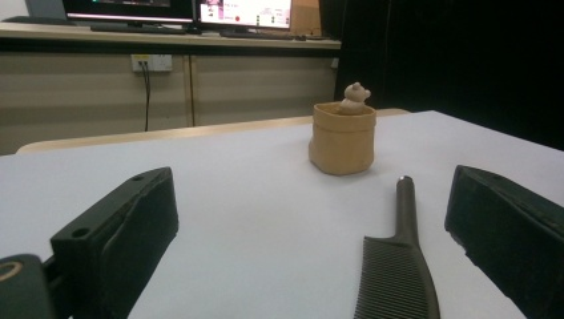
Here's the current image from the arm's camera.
> Jaw opening for the cup at pixel [342, 138] (mm)? Roughly is fine.
about 74 mm
> Quick check: how far is the comb at pixel [397, 265] from the cup at pixel [342, 138] (mm)? Roughly is fine.
about 158 mm
> Depth of the comb at pixel [397, 265] from the viewer (mm)? Roughly is fine.
about 218 mm
